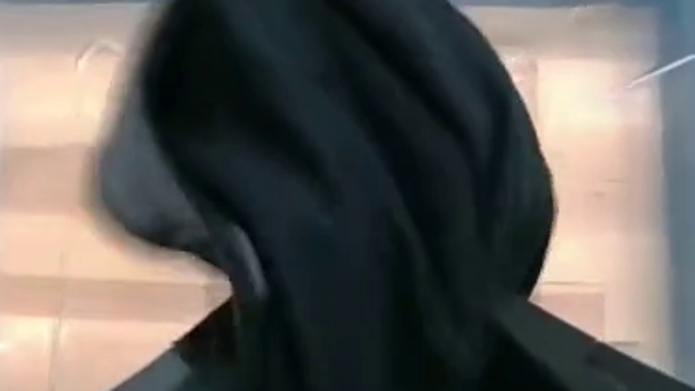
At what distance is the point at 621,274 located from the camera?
238 millimetres

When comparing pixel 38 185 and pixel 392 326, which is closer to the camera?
pixel 392 326

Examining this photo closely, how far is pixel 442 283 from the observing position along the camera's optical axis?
8.7cm

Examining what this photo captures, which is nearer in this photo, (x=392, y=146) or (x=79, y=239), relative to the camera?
(x=392, y=146)

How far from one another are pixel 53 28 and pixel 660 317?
272mm

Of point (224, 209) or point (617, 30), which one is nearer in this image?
point (224, 209)

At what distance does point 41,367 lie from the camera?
0.784 feet

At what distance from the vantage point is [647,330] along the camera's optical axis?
23.4 cm

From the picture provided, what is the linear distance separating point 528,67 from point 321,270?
188 millimetres

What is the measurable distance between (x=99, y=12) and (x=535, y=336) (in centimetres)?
23.4

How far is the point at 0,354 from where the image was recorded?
9.42 inches

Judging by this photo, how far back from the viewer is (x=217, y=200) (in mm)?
89

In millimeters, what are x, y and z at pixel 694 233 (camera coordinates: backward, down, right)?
(-242, 15, 135)

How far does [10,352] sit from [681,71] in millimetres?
296

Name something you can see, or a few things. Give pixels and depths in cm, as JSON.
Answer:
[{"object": "black cloth", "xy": [341, 185], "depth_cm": 8.8}]

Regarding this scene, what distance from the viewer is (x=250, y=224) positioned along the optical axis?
0.086 meters

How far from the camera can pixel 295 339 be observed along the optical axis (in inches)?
3.07

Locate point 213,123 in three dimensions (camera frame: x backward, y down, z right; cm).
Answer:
(-9.4, -1.1, -2.1)
